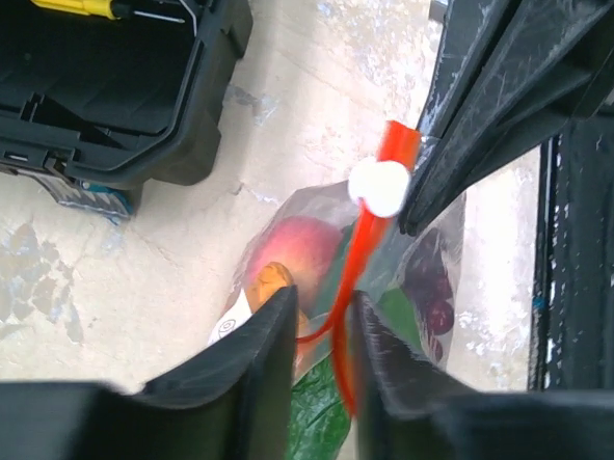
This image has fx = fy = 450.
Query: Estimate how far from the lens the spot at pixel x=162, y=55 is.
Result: The camera is separated from the spot at pixel x=162, y=55 by 42.1 cm.
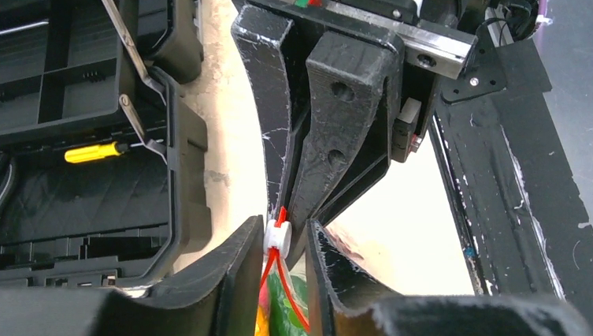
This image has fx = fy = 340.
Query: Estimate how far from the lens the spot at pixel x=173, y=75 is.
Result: The camera is separated from the spot at pixel x=173, y=75 by 43.3 cm.
